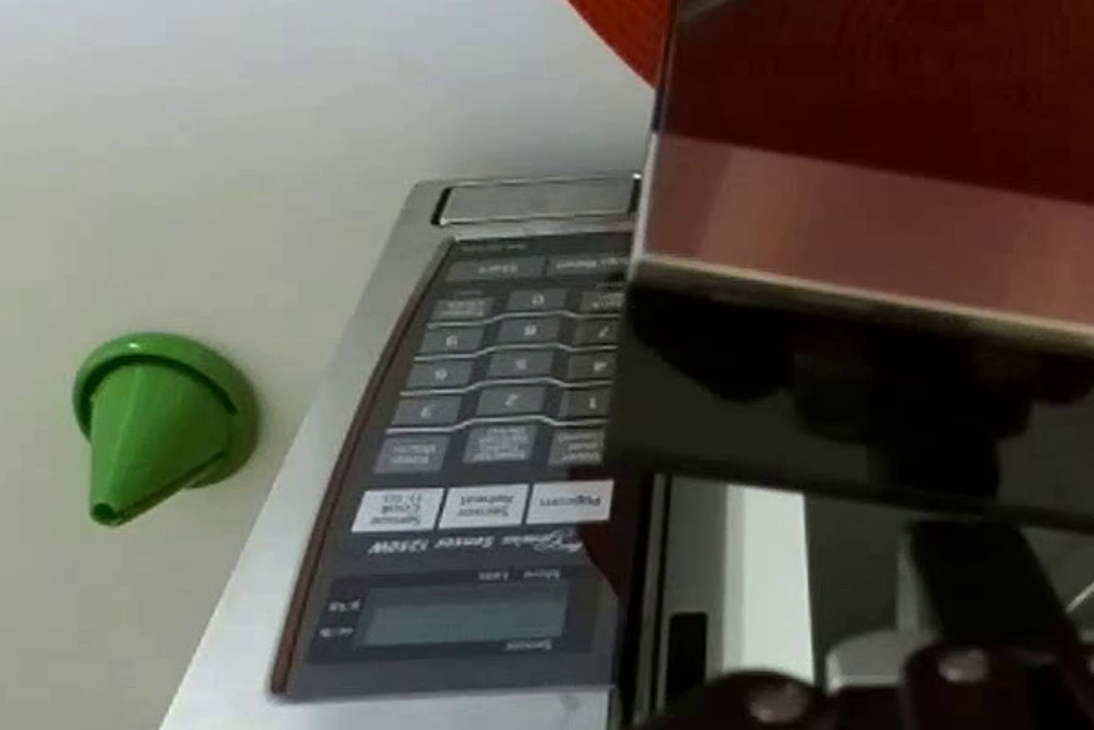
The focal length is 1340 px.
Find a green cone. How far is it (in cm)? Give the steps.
Position in the image: (155, 420)
Edge pixels: (155, 332), (179, 493)
Span in the image = √((179 - 155)² + (493 - 332)²) = 163 px
Actual span ≈ 6.2 cm
Distance from the camera = focal length · actual span / span in the image = 1340 · 6.2 / 163 = 51.0 cm
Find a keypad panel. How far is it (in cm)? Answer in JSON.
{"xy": [467, 458], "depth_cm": 31.8}
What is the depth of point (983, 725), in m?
0.117
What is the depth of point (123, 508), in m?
0.480
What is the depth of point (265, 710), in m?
0.255
